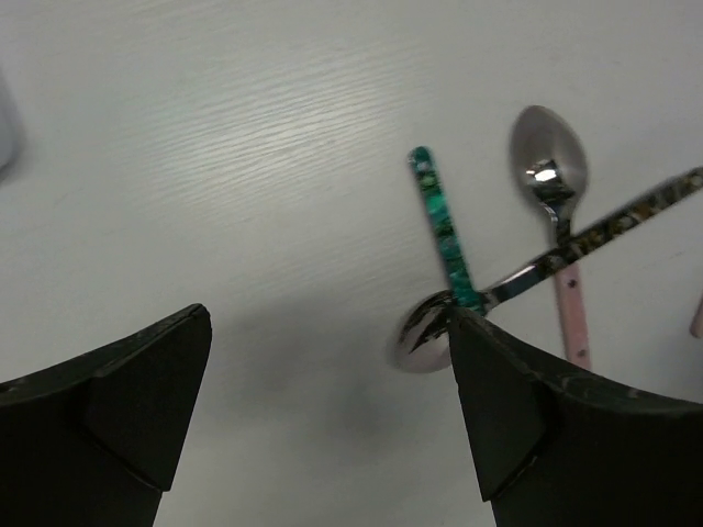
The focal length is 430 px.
For the fingertips to be even with the teal handle at column 445, row 236, the arm must advance 8.9 centimetres.
The left/right gap between the gripper fingers and the teal handle at column 445, row 236 measures 6.3 centimetres right.
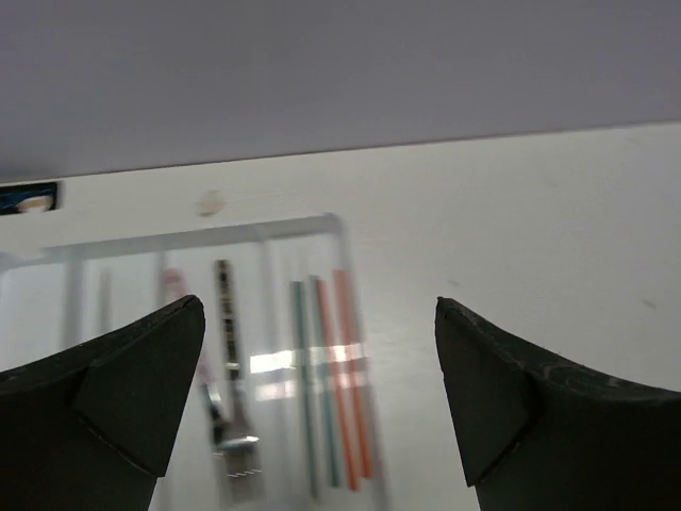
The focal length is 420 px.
For the fingertips to be even with the fork at column 236, row 409, the arm must advance 4.8 centimetres.
The left/right gap between the gripper fingers and the fork at column 236, row 409 measures 7.9 centimetres left.
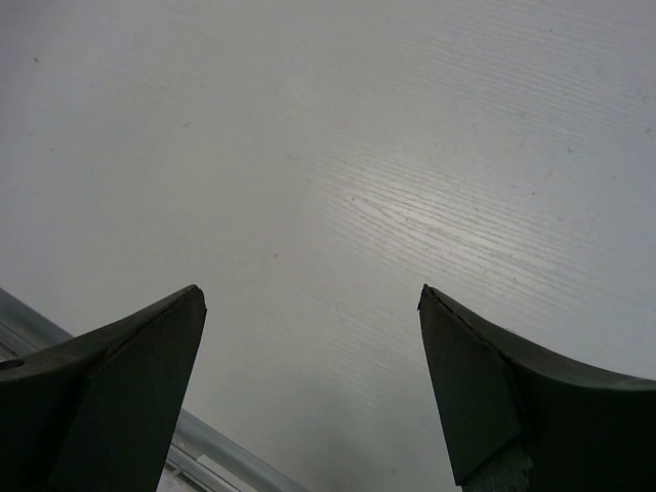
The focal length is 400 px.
The left/right gap between the gripper fingers and the metal rail at column 220, row 461 measures 7.1 centimetres left.
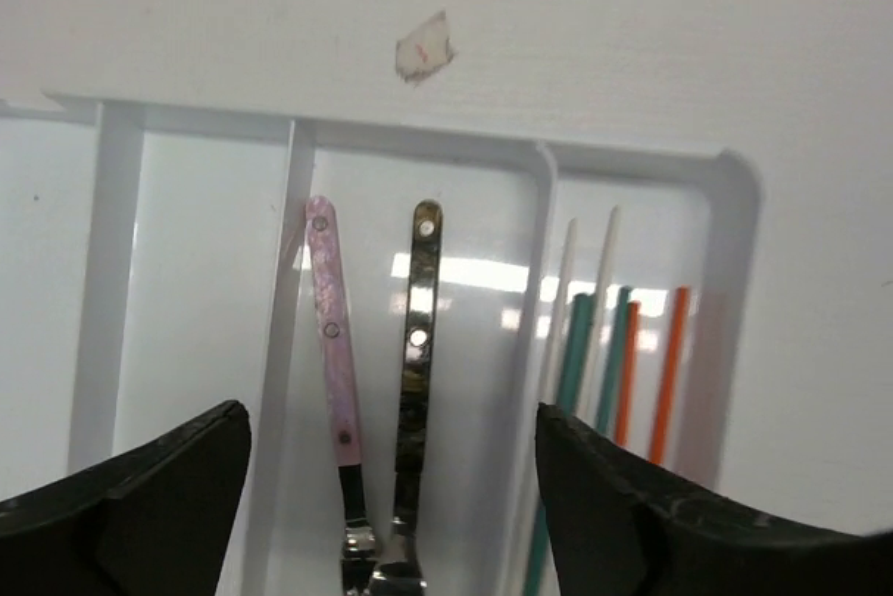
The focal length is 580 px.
The left/right gap between the gripper fingers and the pink-handled fork at column 336, row 375 measures 2.8 centimetres left.
